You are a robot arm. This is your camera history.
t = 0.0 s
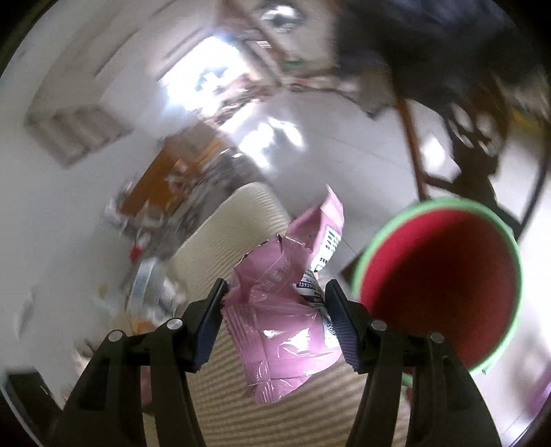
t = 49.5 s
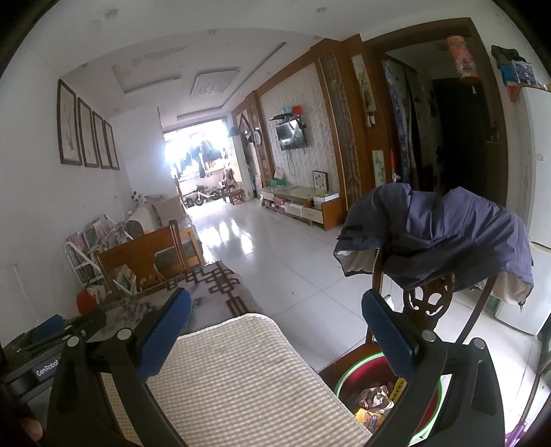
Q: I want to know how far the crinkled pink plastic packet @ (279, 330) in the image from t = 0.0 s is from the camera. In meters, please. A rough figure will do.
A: approximately 0.1 m
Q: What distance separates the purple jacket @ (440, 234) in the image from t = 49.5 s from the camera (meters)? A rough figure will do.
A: approximately 0.4 m
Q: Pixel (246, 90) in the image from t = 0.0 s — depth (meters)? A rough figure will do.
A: approximately 4.3 m
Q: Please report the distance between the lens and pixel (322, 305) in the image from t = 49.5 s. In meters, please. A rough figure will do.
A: approximately 1.5 m
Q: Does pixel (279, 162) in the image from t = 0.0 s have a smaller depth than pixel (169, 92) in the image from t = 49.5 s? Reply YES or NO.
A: YES
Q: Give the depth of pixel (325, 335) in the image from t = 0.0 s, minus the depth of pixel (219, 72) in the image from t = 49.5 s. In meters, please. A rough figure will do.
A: -2.3 m
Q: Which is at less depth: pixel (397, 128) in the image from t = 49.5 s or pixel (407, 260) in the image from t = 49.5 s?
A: pixel (407, 260) in the image from t = 49.5 s
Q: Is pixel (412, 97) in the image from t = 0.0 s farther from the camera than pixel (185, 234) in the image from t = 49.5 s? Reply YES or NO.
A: NO
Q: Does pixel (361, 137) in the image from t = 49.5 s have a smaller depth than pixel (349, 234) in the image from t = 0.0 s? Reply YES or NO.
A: NO
